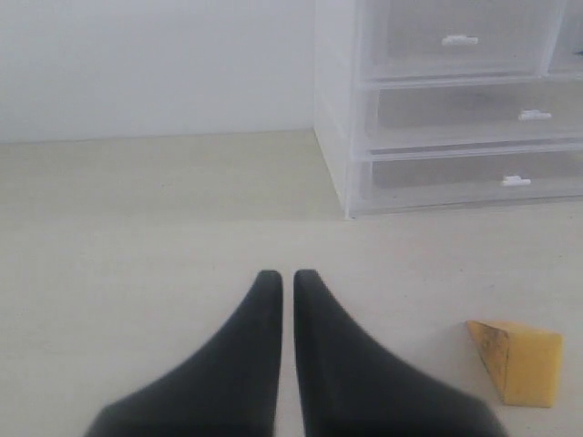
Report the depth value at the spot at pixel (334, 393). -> Its depth is about 6.0 cm.
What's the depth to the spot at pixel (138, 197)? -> Roughly 53.9 cm.
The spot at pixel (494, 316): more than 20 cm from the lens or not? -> yes
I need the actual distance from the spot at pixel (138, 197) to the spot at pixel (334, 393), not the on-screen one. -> It's about 51.5 cm.
